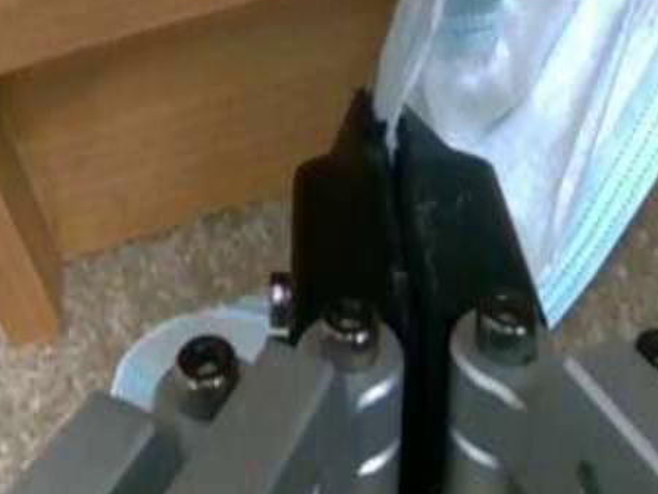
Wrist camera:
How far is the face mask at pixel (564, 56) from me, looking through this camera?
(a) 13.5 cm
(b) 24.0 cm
(a) 13.5 cm
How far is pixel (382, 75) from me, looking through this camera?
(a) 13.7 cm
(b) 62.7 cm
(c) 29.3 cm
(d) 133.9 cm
(a) 13.7 cm
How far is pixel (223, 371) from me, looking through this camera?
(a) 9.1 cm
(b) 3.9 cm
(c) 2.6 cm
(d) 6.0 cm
(a) 9.1 cm
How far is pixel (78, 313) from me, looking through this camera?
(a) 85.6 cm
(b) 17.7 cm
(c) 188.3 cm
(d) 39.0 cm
(b) 17.7 cm
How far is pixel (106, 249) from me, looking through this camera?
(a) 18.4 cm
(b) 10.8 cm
(a) 18.4 cm
